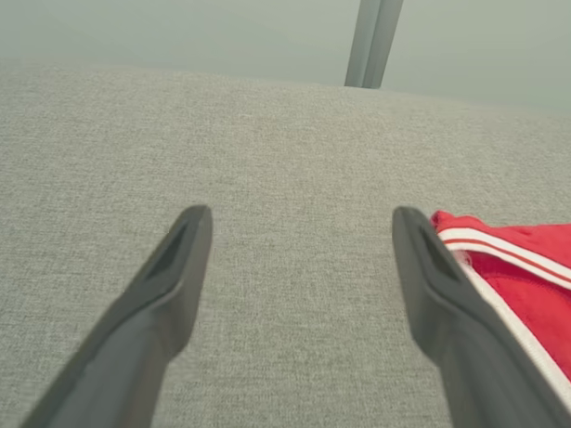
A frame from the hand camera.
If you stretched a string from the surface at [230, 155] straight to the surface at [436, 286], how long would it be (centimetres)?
23.1 centimetres
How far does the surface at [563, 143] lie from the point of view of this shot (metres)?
0.389 metres
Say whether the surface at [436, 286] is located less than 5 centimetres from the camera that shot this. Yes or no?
no
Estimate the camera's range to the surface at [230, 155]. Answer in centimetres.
30.3 centimetres
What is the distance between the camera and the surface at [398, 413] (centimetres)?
18.1 centimetres
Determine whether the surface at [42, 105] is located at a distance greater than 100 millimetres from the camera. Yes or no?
yes
